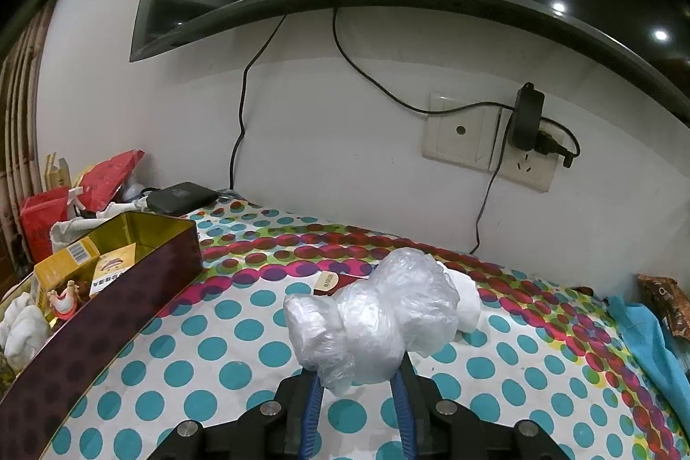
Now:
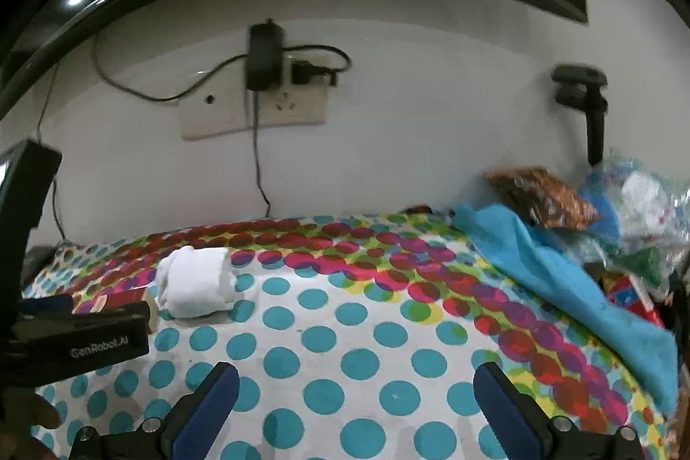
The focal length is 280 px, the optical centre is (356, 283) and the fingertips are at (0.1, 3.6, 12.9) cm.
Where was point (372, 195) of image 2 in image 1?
[557, 265]
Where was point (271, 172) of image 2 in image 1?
[489, 217]
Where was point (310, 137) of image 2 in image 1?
[531, 199]
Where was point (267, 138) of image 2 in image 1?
[498, 186]
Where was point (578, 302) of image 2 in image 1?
[682, 399]
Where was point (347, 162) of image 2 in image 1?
[551, 232]
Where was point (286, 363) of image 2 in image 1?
[516, 392]
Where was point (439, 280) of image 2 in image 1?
[602, 356]
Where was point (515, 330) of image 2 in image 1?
[642, 408]
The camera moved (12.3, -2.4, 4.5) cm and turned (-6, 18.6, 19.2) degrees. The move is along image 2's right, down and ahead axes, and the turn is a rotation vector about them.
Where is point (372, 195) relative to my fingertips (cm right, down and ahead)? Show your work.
In image 1: (557, 265)
Lens distortion: too large to triangulate
Estimated depth ~ 33.6 cm
Right of the camera ~ 2.0 cm
Down from the camera ~ -11.1 cm
Offset = (right, down, depth) - fingertips = (2.0, -11.1, 33.6) - (0.1, 3.6, 12.9) = (1.9, -14.7, 20.7) cm
Is that point where the fingertips would close? no
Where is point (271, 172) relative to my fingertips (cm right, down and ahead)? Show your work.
In image 1: (489, 217)
Lens distortion: too large to triangulate
Estimated depth ~ 30.0 cm
Right of the camera ~ -10.0 cm
Down from the camera ~ -13.1 cm
Offset = (right, down, depth) - fingertips = (-10.0, -13.1, 30.0) - (0.1, 3.6, 12.9) = (-10.1, -16.7, 17.1) cm
Is that point where the fingertips would close? no
